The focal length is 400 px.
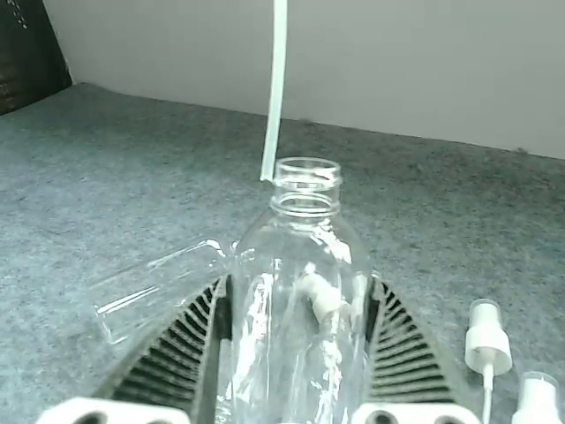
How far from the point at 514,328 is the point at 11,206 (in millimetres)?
445

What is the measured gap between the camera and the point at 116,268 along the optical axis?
31.0cm

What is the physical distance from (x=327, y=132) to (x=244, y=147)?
10.2 centimetres

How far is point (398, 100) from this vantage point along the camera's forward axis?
446mm

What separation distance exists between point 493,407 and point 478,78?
0.31 metres

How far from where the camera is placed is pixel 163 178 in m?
0.42

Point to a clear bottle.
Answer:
[304, 300]

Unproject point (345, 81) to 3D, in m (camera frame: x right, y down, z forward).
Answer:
(0.062, -0.152, 0.463)

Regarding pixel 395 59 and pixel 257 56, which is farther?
pixel 257 56

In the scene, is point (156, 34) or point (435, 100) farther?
point (156, 34)

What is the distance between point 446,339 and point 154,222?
0.25m

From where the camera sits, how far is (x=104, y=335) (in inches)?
10.16

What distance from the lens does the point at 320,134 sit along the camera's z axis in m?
0.48

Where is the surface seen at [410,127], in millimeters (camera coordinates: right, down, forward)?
(135, -97, 456)

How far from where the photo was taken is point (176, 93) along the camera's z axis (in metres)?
0.60

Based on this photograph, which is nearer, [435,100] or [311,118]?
[435,100]

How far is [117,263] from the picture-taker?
12.38 inches

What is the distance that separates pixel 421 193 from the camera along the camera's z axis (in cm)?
36.4
